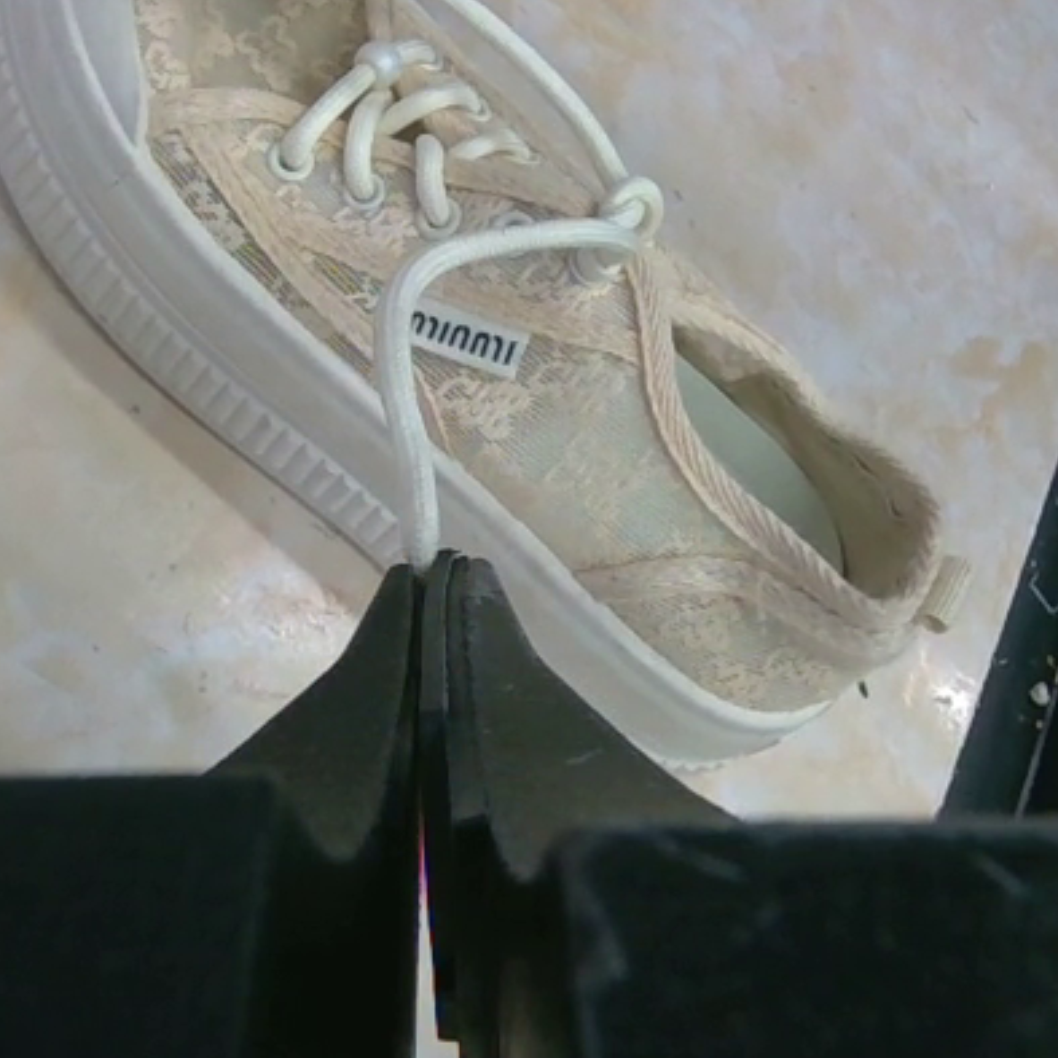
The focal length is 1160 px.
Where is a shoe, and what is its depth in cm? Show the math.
Position in the image: (294, 143)
Edge pixels: (238, 445), (613, 149)
Span in pixels = √((613 − 238)² + (445 − 149)²) = 478 px
Actual span ≈ 9.6 cm
Depth = focal length × actual span ÷ span in pixels = 1160 × 9.6 ÷ 478 = 23.3 cm
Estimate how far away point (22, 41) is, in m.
0.227
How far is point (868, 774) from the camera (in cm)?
30.5
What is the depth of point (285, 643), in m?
0.247
